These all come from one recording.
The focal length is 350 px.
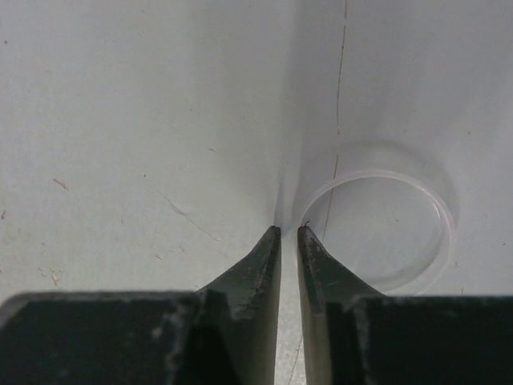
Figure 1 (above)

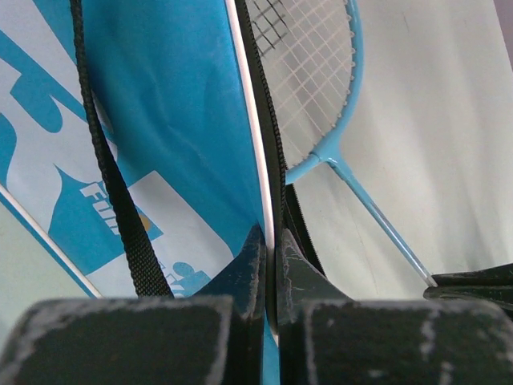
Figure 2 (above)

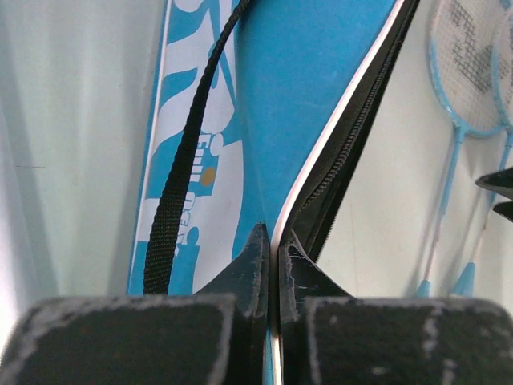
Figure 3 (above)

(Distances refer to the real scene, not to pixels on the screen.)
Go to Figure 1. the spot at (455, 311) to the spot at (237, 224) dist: 0.126 m.
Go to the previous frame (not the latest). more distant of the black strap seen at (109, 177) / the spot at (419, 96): The spot at (419, 96).
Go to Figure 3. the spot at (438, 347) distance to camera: 0.030 m.
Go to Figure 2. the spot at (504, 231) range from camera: 0.471 m.
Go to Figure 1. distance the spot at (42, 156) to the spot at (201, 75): 0.081 m.
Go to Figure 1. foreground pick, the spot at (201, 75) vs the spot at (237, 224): The spot at (201, 75).
